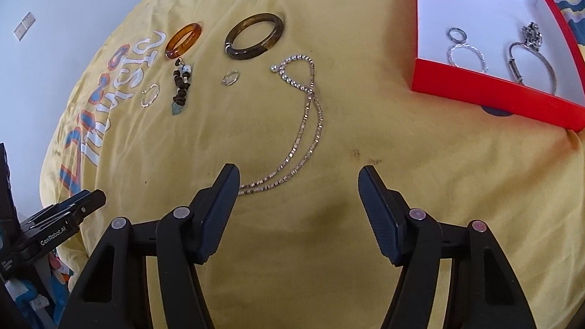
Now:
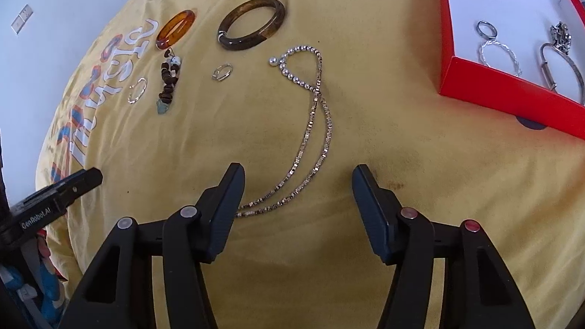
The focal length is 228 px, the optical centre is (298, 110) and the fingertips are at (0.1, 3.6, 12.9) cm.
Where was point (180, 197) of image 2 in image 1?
[195, 182]
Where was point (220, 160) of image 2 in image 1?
[231, 148]
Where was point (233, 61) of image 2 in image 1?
[239, 68]
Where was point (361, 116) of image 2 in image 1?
[346, 109]
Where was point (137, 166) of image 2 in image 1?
[154, 159]
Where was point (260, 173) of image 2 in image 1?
[265, 157]
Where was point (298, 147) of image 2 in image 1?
[295, 135]
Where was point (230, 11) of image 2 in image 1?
[234, 25]
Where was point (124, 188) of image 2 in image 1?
[142, 179]
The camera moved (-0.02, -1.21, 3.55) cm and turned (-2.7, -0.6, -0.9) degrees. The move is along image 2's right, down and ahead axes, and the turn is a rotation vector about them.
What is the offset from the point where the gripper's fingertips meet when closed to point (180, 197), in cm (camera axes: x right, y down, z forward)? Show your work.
Match in image 1: (195, 182)
Lens distortion: too large to triangulate
Depth by eye ≈ 14.4 cm
Right of the camera ≈ -8.7 cm
Down from the camera ≈ 6.5 cm
Offset = (right, down, depth) - fingertips = (-8.7, 6.5, 14.4) - (0.1, 3.6, 12.9) = (-8.8, 2.9, 1.5) cm
If I closed now, would that point be between the fingertips? no
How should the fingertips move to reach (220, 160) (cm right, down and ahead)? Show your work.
Match in image 1: (231, 148)
Lens distortion: small
Corrected for the turn = (231, 148) rotated by (2.7, 0.6, 0.9) degrees = (234, 136)
Shift in y = 136 - 160 = -24 px
Pixels from centre = 136 - 110 = 26 px
Depth = (focal length * move down - pixels from centre * move ahead) / shift = (228 * (-1.21) - 26 * 3.55) / (-24) = (-275.88 - 92.3) / (-24) = -368.18 / (-24) = 15.3 cm
Right of the camera ≈ -5.5 cm
Down from the camera ≈ 3.6 cm
Offset = (right, down, depth) - fingertips = (-5.5, 3.6, 15.3) - (0.1, 3.6, 12.9) = (-5.6, 0.0, 2.4) cm
If I closed now, would that point be between the fingertips? no
